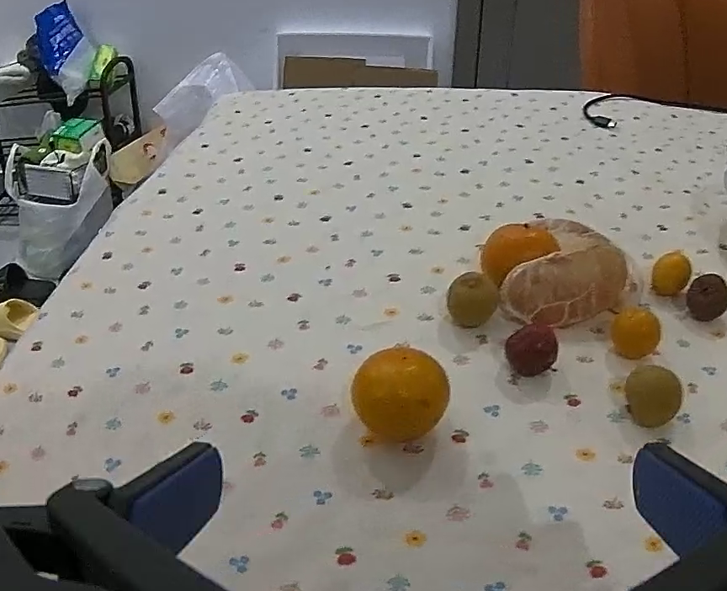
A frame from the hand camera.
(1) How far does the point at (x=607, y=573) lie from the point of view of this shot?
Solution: 0.196 meters or so.
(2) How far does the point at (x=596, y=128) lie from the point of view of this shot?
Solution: 0.562 meters or so.
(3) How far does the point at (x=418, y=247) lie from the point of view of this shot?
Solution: 0.377 meters or so.
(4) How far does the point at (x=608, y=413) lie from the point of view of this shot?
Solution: 0.261 meters or so.
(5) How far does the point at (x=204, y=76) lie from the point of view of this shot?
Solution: 1.640 meters or so.
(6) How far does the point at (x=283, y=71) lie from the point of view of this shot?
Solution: 1.775 meters or so.
